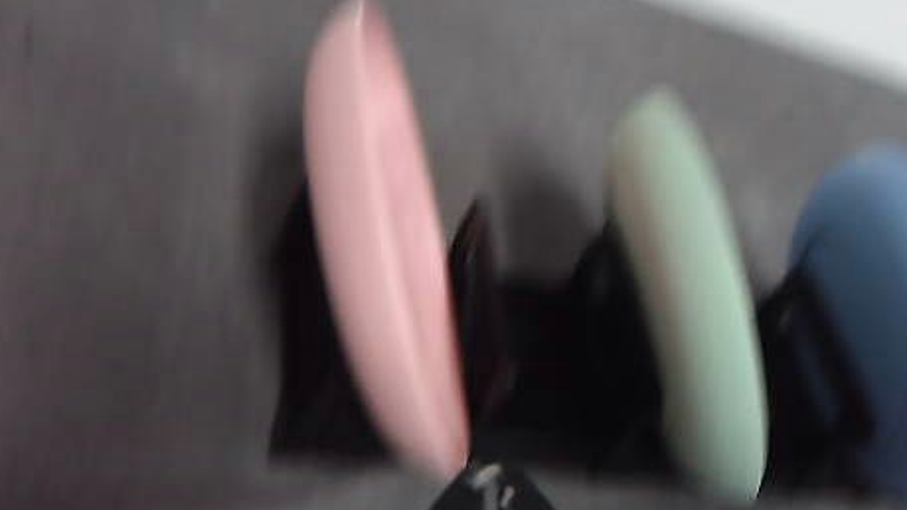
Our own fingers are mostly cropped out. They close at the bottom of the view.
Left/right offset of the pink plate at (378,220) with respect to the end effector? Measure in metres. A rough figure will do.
left by 0.04 m
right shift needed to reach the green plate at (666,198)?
yes
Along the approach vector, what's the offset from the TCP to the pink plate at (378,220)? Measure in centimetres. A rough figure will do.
approx. 16 cm
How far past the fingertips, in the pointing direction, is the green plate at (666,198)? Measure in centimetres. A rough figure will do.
approx. 24 cm
